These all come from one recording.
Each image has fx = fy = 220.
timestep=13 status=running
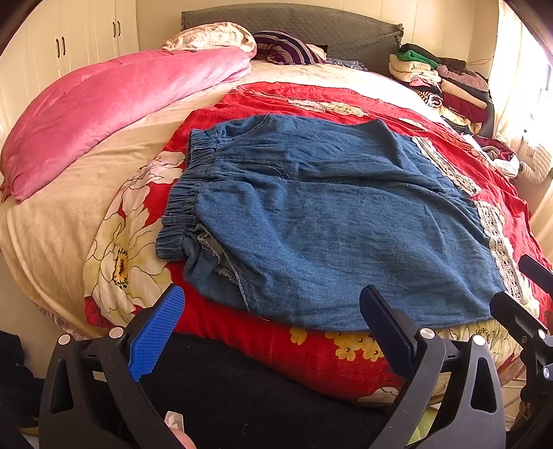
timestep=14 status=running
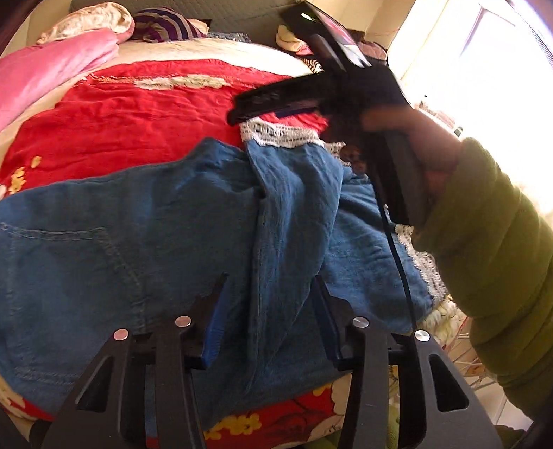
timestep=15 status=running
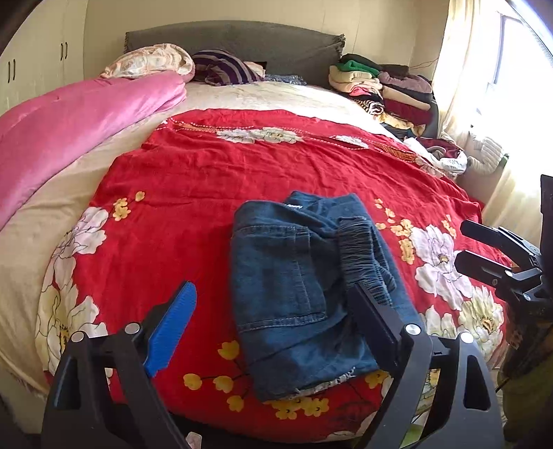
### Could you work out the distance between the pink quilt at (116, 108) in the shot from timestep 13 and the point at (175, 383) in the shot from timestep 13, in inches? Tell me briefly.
Straight line: 23.5 inches.

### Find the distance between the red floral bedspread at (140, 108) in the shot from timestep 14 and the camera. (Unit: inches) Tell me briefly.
8.9 inches, roughly.

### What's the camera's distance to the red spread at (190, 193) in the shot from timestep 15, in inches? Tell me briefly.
Roughly 11.6 inches from the viewpoint.

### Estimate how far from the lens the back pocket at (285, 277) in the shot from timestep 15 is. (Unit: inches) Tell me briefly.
Around 7.2 inches.

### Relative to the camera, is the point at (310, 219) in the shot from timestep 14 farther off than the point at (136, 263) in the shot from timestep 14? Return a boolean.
true

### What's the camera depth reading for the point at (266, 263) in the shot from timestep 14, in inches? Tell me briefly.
Its depth is about 5.7 inches.

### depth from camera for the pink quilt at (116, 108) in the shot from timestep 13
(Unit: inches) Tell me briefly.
I'd say 14.9 inches.

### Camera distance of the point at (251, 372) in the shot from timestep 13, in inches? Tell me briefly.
Estimated at 5.7 inches.

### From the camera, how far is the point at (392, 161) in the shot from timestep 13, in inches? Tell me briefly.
Estimated at 12.3 inches.

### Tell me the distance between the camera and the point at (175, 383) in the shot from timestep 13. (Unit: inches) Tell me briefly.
About 4.5 inches from the camera.

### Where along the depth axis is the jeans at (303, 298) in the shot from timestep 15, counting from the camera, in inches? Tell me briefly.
6.7 inches.

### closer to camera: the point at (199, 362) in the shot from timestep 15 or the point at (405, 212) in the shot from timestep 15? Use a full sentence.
The nearer one is the point at (199, 362) in the shot from timestep 15.

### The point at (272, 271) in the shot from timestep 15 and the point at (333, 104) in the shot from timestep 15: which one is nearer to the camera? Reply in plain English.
Should be the point at (272, 271) in the shot from timestep 15.

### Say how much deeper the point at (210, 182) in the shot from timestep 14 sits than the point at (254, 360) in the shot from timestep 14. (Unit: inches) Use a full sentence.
The point at (210, 182) in the shot from timestep 14 sits 2.0 inches further back.

